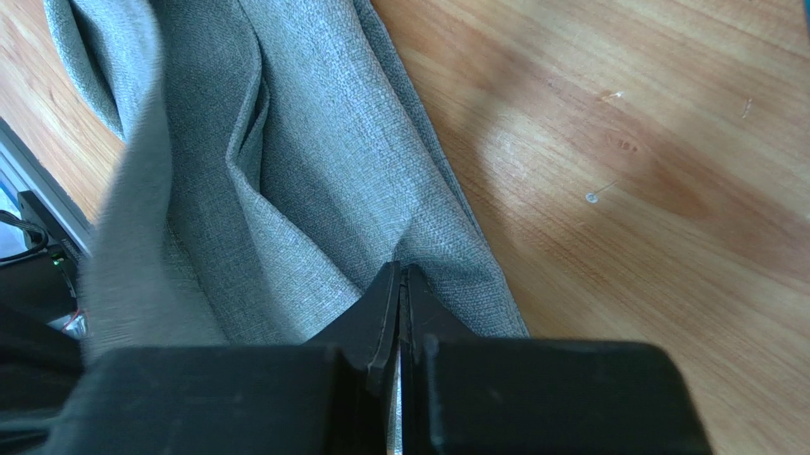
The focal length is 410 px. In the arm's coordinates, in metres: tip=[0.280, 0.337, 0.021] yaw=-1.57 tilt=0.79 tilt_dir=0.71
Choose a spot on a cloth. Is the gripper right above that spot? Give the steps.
Cloth: at (285, 185)
Going straight down, the gripper lands at: (408, 266)
Offset right in the image: about -0.052 m
Offset up in the image: about 0.028 m
Image right, in the arm's axes = (cos(yaw), sin(yaw)) = (cos(-1.57), sin(-1.57)) = (0.001, -1.000)
Image up, in the arm's axes = (-sin(yaw), cos(yaw)) = (1.000, 0.001)
Move = offset right * image right + offset up * image up = -0.052 * (0.001, -1.000) + 0.028 * (1.000, 0.001) = (0.028, 0.052) m
Target = tip + move = (0.280, 0.337) + (0.028, 0.052) = (0.308, 0.389) m
Length of the move = sqrt(0.028^2 + 0.052^2) = 0.059 m
Lined up (within 0.02 m)? 0.059 >= 0.02, so no
